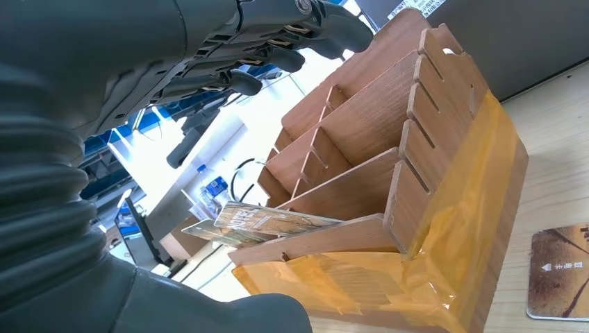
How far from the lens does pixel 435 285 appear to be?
122 millimetres
